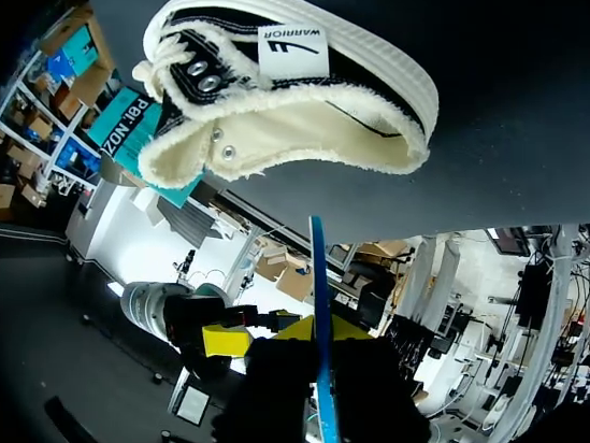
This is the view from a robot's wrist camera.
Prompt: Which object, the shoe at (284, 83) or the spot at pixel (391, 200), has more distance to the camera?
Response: spot at pixel (391, 200)

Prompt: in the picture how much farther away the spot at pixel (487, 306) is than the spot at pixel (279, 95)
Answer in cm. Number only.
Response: 206.3

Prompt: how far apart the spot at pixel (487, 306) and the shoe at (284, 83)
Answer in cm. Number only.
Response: 362.5

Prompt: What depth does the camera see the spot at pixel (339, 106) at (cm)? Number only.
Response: 16.1

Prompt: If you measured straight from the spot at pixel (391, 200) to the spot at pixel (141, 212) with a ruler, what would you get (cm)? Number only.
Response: 364.8

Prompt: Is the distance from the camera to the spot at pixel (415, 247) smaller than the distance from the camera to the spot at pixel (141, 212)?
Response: Yes

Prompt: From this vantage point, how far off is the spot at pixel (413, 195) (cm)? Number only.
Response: 22.3

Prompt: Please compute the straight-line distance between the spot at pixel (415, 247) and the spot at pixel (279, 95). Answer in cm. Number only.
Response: 235.6

